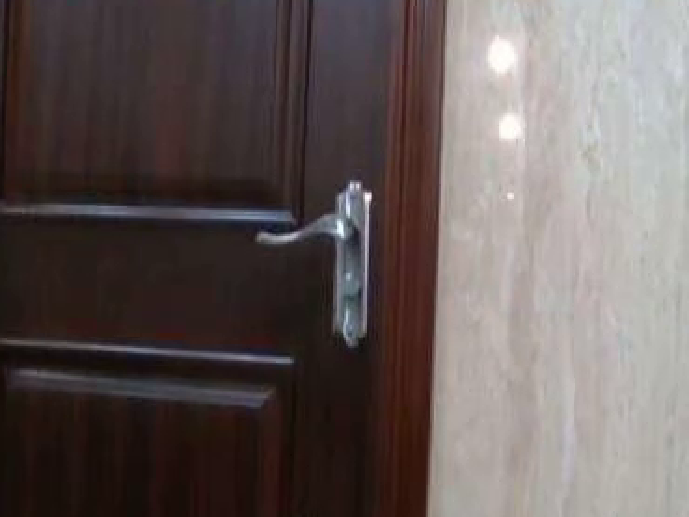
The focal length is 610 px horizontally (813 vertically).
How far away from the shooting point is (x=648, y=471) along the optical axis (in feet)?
1.78

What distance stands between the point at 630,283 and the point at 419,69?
0.26 metres

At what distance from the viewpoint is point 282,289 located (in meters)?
0.76

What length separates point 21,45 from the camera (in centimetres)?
88.5

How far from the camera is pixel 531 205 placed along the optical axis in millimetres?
592

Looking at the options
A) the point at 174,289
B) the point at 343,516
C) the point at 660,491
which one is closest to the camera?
the point at 660,491

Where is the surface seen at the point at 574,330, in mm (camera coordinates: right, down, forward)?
(229, 52, 571)

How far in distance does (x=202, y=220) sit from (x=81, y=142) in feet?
0.61

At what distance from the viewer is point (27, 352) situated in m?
0.84

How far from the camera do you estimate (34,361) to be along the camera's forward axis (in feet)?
2.76

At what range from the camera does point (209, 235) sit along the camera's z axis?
0.79 meters

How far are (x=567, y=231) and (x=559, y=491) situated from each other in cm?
19.5

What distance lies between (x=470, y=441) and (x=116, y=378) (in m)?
0.47

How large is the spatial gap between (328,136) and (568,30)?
0.30 m

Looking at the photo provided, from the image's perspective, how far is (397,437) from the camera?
58.8 centimetres

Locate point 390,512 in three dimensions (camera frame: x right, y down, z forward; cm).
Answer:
(4.6, 18.9, 58.4)

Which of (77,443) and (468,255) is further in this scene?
(77,443)

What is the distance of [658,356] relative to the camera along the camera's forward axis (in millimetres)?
549

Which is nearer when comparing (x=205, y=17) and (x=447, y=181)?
(x=447, y=181)

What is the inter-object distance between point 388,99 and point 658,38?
27.2 centimetres

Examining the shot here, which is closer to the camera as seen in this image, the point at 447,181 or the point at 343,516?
the point at 447,181

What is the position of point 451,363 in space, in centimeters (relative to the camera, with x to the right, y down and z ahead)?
(11.0, 8.0, 60.0)

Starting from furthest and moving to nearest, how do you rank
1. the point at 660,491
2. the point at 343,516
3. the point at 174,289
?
1. the point at 174,289
2. the point at 343,516
3. the point at 660,491
